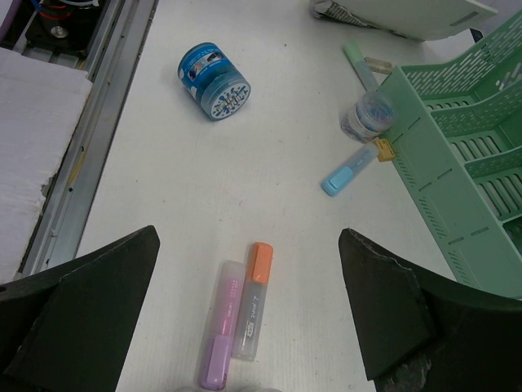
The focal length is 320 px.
- To reach the orange highlighter at column 258, row 273, which vertical direction in the picture must the purple highlighter at column 213, row 371 travel?
- Up.
- Should the gripper translate right or left in the image frame to decrease separation from the purple highlighter at column 213, row 371?
- Left.
